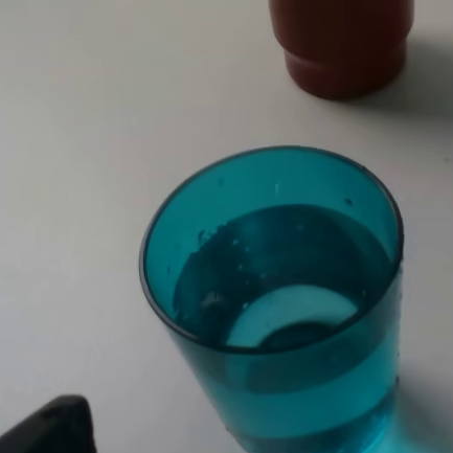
lateral/vertical alignment correction for the red cup located at [343, 46]
(A) right 0.7 inches, up 1.8 inches
(B) right 0.7 inches, down 1.8 inches
Answer: A
How much reach is still needed along the approach axis to get level with the red cup located at [343, 46]?
(A) 9.4 inches
(B) 3.2 inches
(C) 16.1 inches
(D) 5.5 inches
Answer: A
